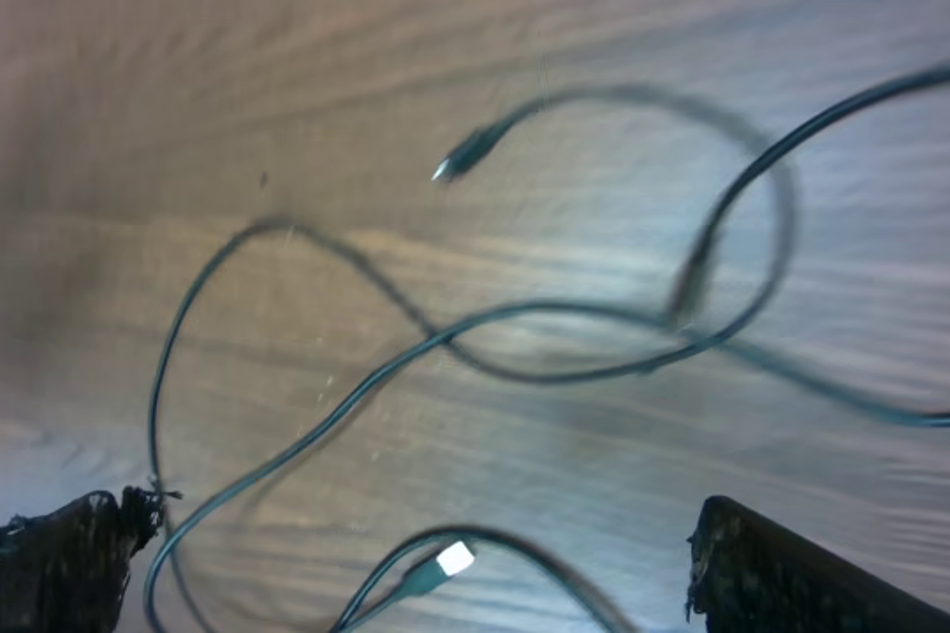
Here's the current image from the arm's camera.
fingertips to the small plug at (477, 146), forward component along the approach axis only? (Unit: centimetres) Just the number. 22.0
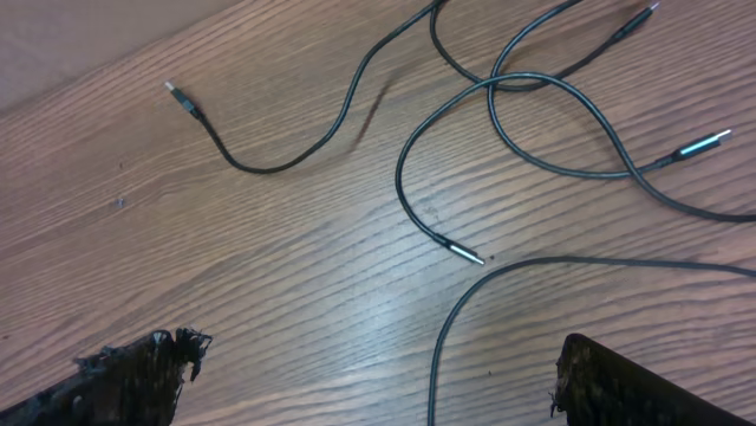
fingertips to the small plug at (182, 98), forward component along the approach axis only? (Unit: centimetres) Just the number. 31.4
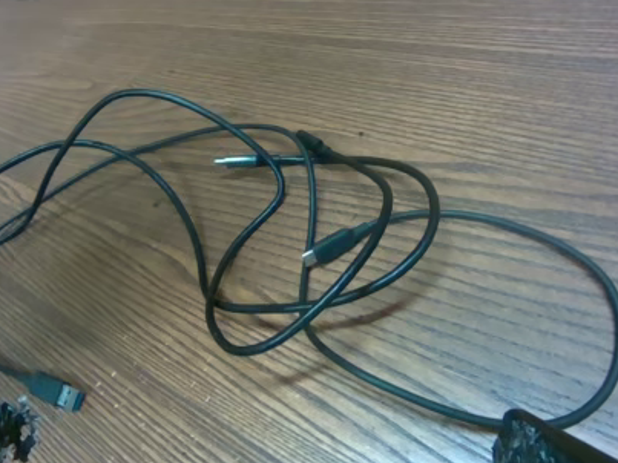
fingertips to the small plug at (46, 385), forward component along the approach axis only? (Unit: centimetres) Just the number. 16.6
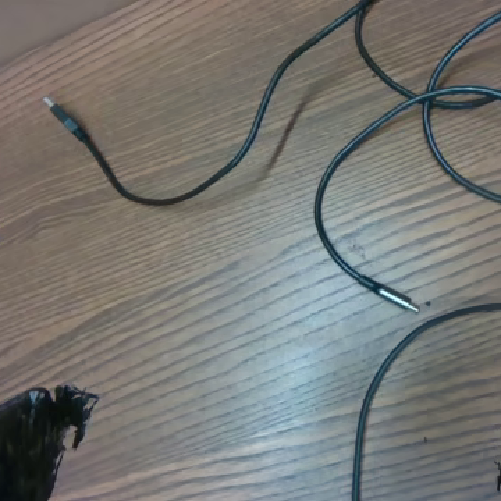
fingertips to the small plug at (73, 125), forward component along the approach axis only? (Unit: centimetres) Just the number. 31.0
